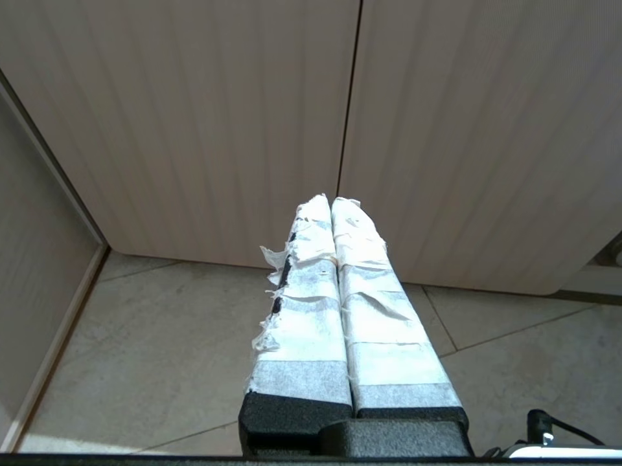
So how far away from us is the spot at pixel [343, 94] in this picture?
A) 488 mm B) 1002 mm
A
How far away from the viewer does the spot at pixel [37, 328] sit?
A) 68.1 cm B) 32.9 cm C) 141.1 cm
A
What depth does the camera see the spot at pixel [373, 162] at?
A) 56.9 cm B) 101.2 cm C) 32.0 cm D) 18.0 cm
A
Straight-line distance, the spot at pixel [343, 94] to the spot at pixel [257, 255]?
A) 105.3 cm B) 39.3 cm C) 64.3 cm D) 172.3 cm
B
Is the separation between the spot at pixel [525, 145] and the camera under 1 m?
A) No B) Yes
B
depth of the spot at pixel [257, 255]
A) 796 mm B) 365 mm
A
